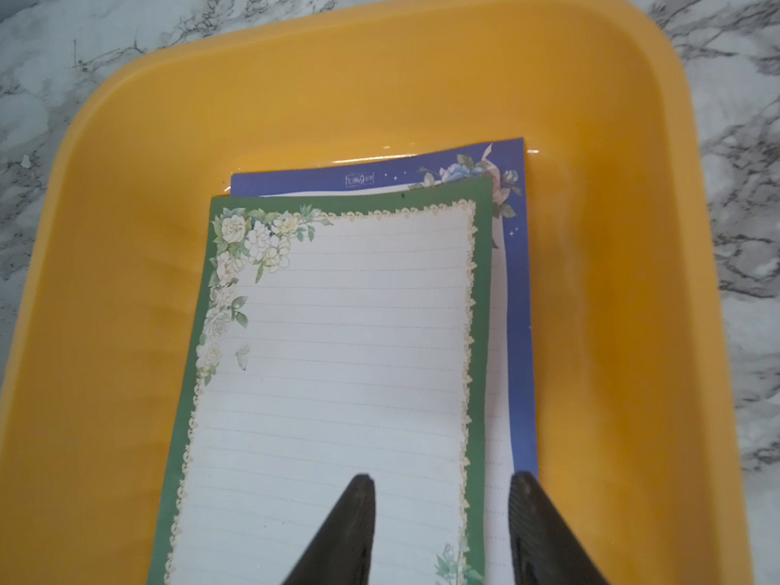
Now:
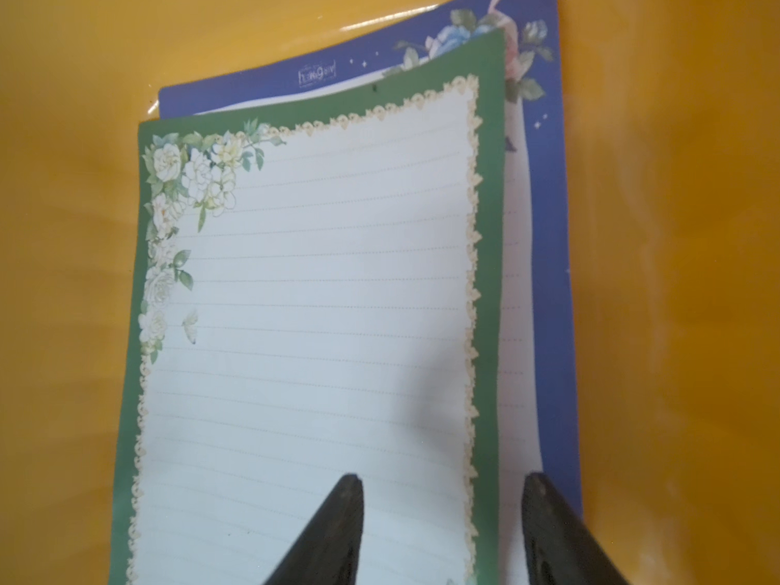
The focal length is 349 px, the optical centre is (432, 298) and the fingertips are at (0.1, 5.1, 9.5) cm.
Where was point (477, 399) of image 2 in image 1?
[470, 410]
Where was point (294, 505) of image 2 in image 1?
[319, 497]
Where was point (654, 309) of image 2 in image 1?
[582, 352]
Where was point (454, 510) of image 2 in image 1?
[450, 491]
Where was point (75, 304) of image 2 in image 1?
[152, 335]
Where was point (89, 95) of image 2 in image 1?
[183, 178]
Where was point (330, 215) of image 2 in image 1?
[365, 278]
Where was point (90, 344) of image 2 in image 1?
[153, 368]
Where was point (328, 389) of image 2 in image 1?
[353, 405]
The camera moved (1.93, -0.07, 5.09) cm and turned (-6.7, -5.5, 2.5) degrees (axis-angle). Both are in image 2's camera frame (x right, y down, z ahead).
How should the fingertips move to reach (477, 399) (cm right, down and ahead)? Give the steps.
In image 1: (470, 410)
Lens distortion: small, but non-square pixels can throw off triangulation
Estimated depth ≈ 10.6 cm
Right of the camera ≈ 1.4 cm
Down from the camera ≈ 2.9 cm
From the fingertips = (right, down, depth) - fingertips = (1.4, 2.9, 10.6) - (0.1, 5.1, 9.5) = (1.3, -2.2, 1.1) cm
Between the fingers? no
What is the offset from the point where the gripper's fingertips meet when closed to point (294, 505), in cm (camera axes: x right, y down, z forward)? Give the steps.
In image 1: (319, 497)
Lens distortion: small
With the camera's turn undone = (319, 497) rotated by (6.7, 5.5, -2.5) degrees = (367, 446)
Parallax in x = 367 - 294 = 73 px
Pixels from centre = 367 - 432 = -65 px
Depth = (focal length * move right - pixels from centre * move ahead) / parallax = (349 * 1.93 - (-65) * 5.09) / 73 = (673.57 - (-330.85)) / 73 = 1004.42 / 73 = 13.8 cm
Right of the camera ≈ -5.4 cm
Down from the camera ≈ 7.7 cm
From the fingertips = (right, down, depth) - fingertips = (-5.4, 7.7, 13.8) - (0.1, 5.1, 9.5) = (-5.5, 2.6, 4.3) cm
Between the fingers? no
